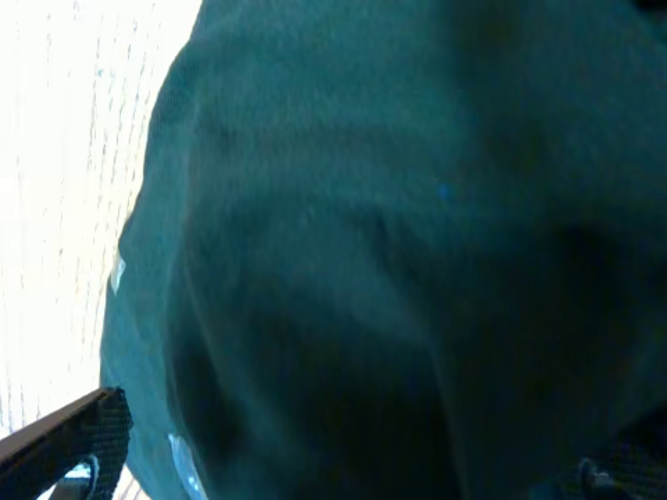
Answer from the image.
Give the depth of the spot at pixel column 246, row 218 relative to the camera.
a) 0.053 metres b) 0.109 metres
=> b)
Looking at this photo, what's the depth of the spot at pixel column 595, row 263?
a) 0.129 metres b) 0.087 metres c) 0.192 metres
=> b)
In this picture, how far from the camera is the spot at pixel column 331, row 45?
a) 0.018 metres b) 0.100 metres c) 0.057 metres d) 0.032 metres
=> b)
The spot at pixel column 331, row 45 and the spot at pixel column 82, row 36: distance?
a) 0.124 metres b) 0.081 metres
=> b)
Compute the depth of the spot at pixel column 82, row 36 in camera coordinates.
a) 0.131 metres b) 0.248 metres c) 0.470 metres d) 0.891 metres
=> a)
Where along the depth axis is the spot at pixel column 642, row 90, counting from the camera?
a) 0.150 metres b) 0.082 metres c) 0.277 metres
=> b)
Which of the spot at pixel column 154, row 154 and the spot at pixel column 357, row 178 is at the greater distance from the camera?
a) the spot at pixel column 357, row 178 b) the spot at pixel column 154, row 154
=> b)
